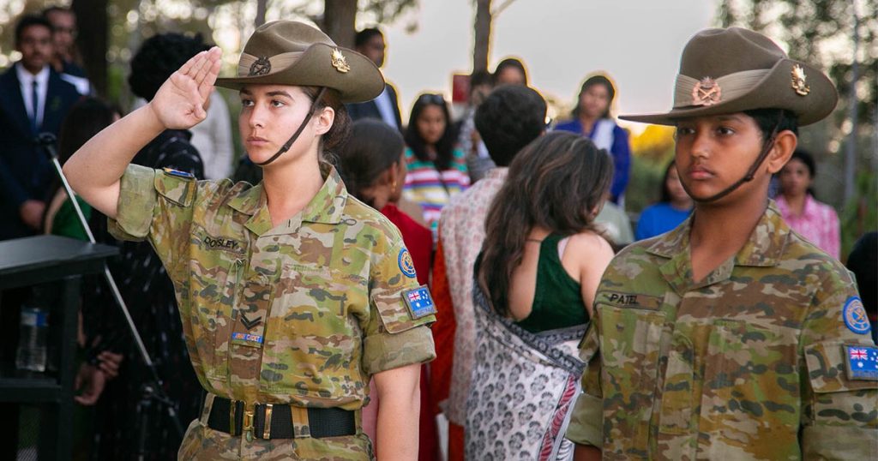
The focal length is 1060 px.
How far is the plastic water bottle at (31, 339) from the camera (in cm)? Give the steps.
Edges: (37, 306), (30, 371)
Real size ≈ 27.1 cm
Size in pixels = sqrt((37 - 30)^2 + (371 - 306)^2) = 65 px
Distance = focal length * real size / size in pixels = 1060 * 27.1 / 65 = 441.9 cm
